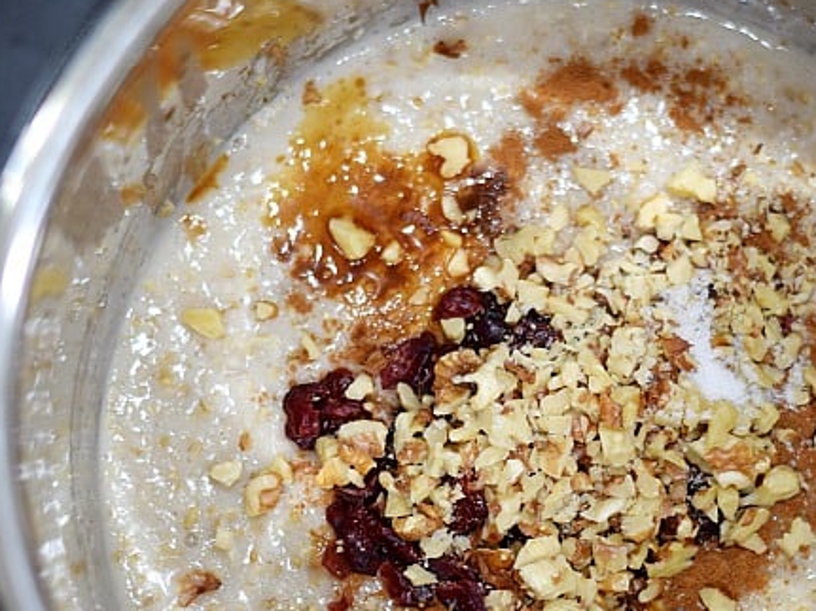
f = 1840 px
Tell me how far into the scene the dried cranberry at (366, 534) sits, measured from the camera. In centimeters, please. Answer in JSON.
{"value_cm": 34.7}
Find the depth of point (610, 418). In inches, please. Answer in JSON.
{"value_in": 13.4}
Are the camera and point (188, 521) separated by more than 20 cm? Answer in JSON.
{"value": true}
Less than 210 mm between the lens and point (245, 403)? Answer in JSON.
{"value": false}
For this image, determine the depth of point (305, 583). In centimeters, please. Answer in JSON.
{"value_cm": 35.3}
